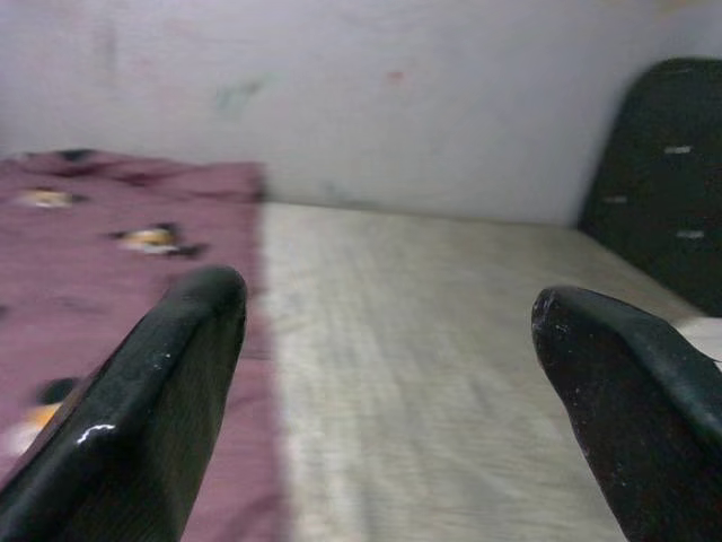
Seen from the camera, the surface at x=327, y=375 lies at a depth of 720 millimeters.
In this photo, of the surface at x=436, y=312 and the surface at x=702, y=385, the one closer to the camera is the surface at x=702, y=385.
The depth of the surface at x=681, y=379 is 63 millimeters.
